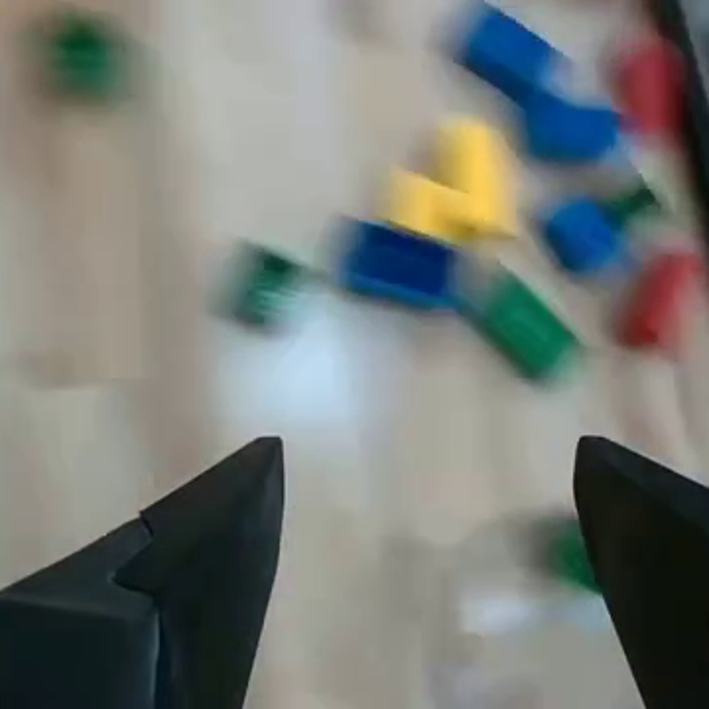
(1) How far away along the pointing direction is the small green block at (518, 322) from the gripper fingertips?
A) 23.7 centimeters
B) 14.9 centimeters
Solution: A
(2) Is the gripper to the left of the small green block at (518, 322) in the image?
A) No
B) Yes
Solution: B
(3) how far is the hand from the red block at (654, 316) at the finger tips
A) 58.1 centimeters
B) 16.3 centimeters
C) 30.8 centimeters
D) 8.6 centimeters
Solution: C
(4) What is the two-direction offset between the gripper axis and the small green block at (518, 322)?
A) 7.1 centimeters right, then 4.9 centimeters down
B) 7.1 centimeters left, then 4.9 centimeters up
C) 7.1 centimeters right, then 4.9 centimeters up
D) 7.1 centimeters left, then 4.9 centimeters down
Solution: A
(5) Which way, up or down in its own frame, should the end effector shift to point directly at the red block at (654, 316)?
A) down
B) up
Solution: A
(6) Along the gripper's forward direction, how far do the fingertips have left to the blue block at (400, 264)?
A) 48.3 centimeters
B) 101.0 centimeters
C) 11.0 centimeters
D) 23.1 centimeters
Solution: D
